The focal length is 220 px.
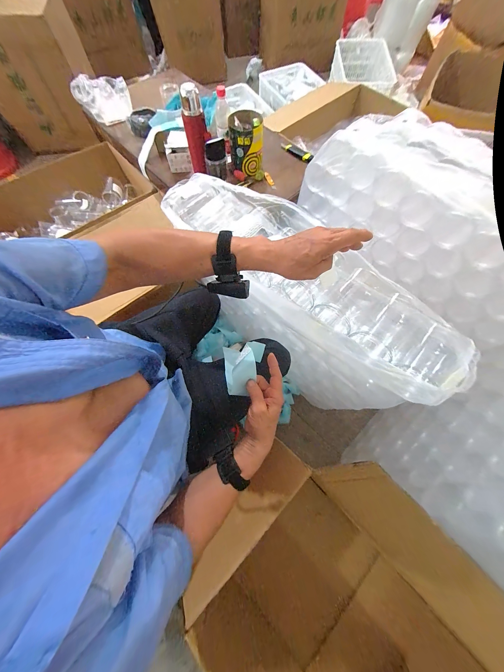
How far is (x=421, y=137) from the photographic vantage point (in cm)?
56.2

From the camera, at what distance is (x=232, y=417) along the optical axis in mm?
480

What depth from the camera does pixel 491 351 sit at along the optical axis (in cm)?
66.8

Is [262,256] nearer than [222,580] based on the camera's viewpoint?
Yes

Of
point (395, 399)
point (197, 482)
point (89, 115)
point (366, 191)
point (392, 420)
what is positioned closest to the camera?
point (197, 482)

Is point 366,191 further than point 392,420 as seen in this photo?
No

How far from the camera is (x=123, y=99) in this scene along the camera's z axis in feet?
3.522

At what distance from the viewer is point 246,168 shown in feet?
2.846

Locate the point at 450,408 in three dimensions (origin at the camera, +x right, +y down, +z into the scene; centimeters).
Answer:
(62.5, 22.8, 68.1)

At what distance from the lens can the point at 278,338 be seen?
2.293ft

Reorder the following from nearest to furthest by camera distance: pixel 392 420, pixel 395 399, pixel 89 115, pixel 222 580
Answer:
1. pixel 395 399
2. pixel 222 580
3. pixel 392 420
4. pixel 89 115

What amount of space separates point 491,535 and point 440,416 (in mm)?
396

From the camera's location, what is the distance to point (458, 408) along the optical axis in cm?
66.2

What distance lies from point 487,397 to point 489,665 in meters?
0.932

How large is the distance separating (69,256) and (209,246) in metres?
0.168

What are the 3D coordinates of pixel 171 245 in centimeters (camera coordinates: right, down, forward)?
(-11.4, -12.9, 30.8)

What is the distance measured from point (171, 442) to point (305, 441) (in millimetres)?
791

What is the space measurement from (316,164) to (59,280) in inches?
27.66

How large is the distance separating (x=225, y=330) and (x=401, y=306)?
0.765 meters

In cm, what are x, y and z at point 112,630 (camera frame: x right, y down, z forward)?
(-10.9, 22.9, 16.8)

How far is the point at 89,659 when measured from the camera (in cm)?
15.0

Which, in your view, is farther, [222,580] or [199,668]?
[199,668]

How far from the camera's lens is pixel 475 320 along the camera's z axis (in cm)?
57.6
